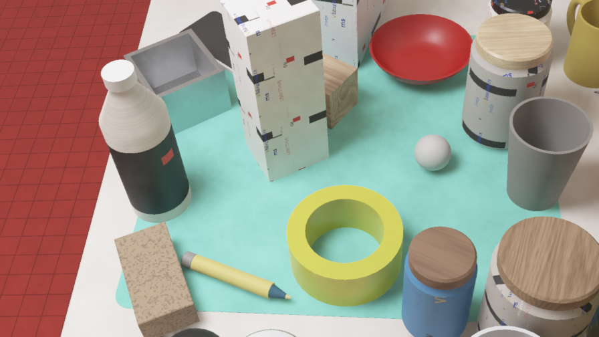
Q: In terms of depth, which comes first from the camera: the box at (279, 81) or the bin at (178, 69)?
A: The box.
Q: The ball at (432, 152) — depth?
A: 76.5 centimetres.
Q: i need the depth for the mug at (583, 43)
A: 82.8 centimetres.
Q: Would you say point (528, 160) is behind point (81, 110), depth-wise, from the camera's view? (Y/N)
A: N.
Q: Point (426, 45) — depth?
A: 92.6 centimetres.
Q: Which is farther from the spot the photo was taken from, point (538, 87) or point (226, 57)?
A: Point (226, 57).
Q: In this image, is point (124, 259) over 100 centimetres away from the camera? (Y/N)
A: N.
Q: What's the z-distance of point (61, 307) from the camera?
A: 167.5 centimetres.
